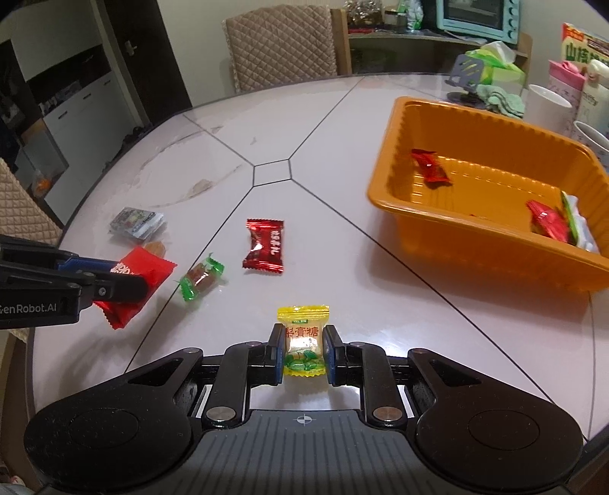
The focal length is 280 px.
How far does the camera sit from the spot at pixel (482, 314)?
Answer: About 0.185 m.
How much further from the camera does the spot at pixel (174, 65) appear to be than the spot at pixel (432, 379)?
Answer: Close to 2.050 m.
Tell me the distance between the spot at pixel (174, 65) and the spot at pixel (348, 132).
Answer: That's roughly 2.847 m.
